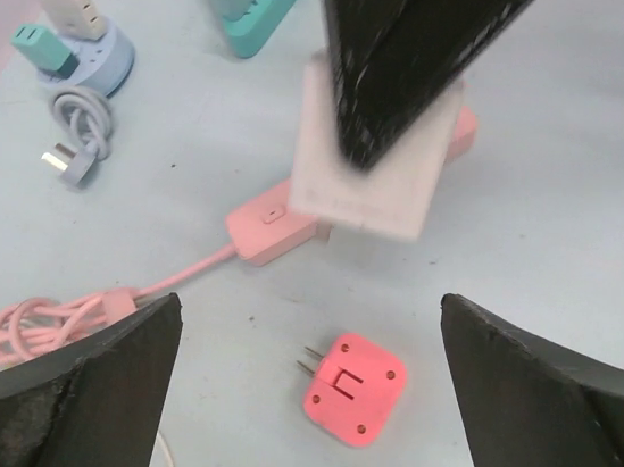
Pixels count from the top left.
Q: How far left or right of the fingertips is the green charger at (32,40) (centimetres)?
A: left by 26.5 centimetres
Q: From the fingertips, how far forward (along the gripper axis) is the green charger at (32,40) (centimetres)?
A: approximately 34.2 centimetres
